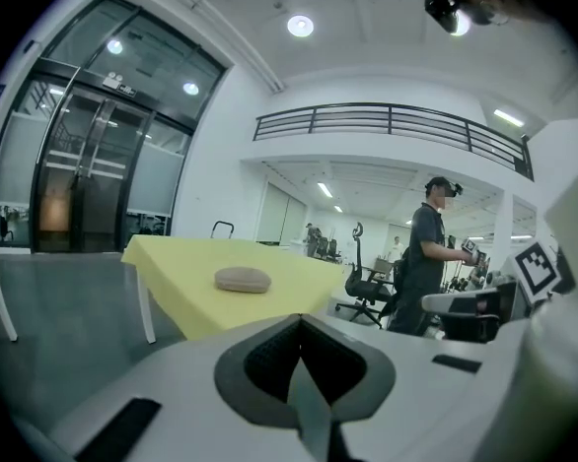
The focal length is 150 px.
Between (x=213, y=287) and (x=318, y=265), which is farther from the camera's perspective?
(x=318, y=265)

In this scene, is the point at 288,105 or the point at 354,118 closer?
the point at 354,118

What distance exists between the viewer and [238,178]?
11.424ft

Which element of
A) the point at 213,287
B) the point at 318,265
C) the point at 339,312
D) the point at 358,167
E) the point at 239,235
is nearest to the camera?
the point at 213,287

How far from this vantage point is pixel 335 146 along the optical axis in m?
2.31

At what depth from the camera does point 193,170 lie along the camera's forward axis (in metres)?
2.56

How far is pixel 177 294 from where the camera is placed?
0.31 metres

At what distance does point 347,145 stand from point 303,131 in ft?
3.72

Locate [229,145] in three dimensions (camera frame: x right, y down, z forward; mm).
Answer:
(-1361, -1960, 3048)

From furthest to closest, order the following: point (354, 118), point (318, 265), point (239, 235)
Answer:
point (239, 235), point (354, 118), point (318, 265)

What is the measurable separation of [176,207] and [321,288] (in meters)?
3.11

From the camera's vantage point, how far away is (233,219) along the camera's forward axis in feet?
11.84

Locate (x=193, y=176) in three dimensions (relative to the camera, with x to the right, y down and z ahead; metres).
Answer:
(-1.863, -1.077, 2.591)

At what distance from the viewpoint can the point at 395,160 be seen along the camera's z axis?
1869 millimetres

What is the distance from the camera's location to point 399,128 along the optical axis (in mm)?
1924

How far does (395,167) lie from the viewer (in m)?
2.40

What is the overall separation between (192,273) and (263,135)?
3843 mm

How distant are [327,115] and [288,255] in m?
3.05

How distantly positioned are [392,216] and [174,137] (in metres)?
6.75

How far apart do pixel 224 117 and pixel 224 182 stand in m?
1.48

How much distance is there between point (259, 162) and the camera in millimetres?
3882

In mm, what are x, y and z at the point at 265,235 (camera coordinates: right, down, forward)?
(-781, 163, 4982)

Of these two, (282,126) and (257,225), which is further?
(257,225)
